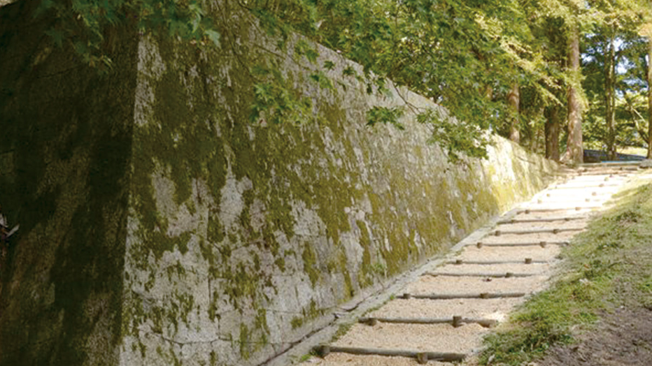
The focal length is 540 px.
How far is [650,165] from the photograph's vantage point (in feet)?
44.5

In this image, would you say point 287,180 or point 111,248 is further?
point 287,180

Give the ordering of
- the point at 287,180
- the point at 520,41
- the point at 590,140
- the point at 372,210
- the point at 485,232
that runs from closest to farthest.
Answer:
the point at 287,180
the point at 372,210
the point at 485,232
the point at 520,41
the point at 590,140

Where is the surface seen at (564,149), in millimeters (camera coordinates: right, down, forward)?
(11181, -1606, 25774)

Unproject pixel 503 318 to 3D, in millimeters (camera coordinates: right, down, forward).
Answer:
(1494, 1147, 4643)

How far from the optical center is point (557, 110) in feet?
60.2

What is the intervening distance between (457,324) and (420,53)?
262 cm

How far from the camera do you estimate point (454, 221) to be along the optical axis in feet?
28.2

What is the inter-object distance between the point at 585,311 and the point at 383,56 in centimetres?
283

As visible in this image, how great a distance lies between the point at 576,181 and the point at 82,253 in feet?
41.5

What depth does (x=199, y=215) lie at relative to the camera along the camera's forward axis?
397 centimetres

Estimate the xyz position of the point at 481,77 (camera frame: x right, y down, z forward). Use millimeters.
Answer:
(1615, -1104, 5645)

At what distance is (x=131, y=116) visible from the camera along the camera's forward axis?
3.61 metres

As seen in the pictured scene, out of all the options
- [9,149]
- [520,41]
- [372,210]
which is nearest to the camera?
[9,149]

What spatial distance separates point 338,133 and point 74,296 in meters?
3.51

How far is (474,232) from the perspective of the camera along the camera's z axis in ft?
29.5

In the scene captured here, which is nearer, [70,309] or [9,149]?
[70,309]

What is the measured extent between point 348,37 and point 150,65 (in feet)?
6.81

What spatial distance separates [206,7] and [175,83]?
32.3 inches

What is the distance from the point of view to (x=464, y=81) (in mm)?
5501

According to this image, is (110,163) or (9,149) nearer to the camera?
(110,163)

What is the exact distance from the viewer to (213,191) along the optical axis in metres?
4.14

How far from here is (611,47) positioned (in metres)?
19.6
